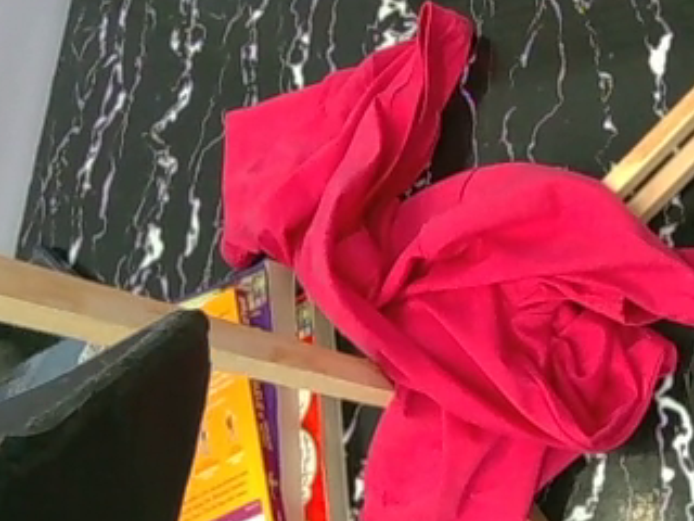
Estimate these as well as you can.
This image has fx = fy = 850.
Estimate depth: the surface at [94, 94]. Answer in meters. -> 0.947 m from the camera.
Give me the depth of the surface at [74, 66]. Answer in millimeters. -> It's roughly 993 mm from the lens.
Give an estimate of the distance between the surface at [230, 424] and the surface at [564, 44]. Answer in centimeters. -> Just about 34.6 cm.
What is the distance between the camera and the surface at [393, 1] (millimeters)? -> Maybe 683 mm.
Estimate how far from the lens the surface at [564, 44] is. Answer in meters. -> 0.563 m.
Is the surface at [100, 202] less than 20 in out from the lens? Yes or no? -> No
